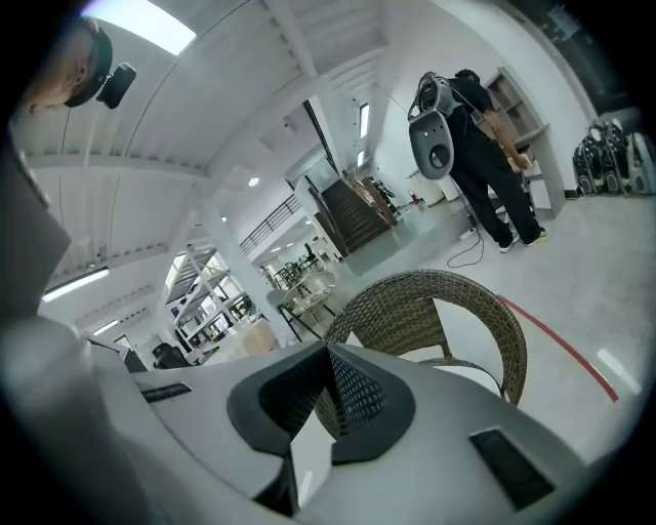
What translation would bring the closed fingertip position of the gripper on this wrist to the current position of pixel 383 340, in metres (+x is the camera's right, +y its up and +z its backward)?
(0.173, -0.181, -0.313)

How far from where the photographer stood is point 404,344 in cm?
40.0

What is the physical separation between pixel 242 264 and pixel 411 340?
2037 millimetres

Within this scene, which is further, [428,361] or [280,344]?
[280,344]

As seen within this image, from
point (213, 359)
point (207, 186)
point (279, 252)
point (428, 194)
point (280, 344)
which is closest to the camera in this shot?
point (213, 359)

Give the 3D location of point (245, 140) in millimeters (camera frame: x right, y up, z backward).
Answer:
(-995, 1469, -1455)

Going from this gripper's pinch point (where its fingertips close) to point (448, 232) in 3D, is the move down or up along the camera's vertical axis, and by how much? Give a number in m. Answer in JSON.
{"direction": "up", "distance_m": 0.396}

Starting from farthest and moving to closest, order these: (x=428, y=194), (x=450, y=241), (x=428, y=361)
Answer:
(x=428, y=194) > (x=450, y=241) > (x=428, y=361)

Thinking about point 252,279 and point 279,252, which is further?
point 279,252

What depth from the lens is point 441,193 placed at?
218.7 centimetres

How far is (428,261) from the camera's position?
1520mm

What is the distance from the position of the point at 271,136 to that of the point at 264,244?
4460 millimetres

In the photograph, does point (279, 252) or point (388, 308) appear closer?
point (388, 308)

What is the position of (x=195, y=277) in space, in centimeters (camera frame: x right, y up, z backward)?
(-219.9, -24.3, -210.4)

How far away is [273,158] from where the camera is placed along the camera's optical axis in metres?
5.273

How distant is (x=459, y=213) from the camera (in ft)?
4.461

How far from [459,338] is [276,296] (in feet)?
5.245

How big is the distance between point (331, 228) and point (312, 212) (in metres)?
0.555

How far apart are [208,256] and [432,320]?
2535mm

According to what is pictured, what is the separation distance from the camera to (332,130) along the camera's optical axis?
7.693 feet

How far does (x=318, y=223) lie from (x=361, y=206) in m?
1.494

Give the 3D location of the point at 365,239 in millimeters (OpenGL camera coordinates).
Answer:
(856, 533, -3470)

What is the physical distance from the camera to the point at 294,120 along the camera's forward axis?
4.445 meters

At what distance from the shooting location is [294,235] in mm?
6655

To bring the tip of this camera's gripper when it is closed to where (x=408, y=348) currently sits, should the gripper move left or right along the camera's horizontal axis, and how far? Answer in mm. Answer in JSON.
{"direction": "right", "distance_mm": 246}

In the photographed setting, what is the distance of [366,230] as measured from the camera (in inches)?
139.42

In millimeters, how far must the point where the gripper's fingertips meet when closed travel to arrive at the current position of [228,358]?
1062
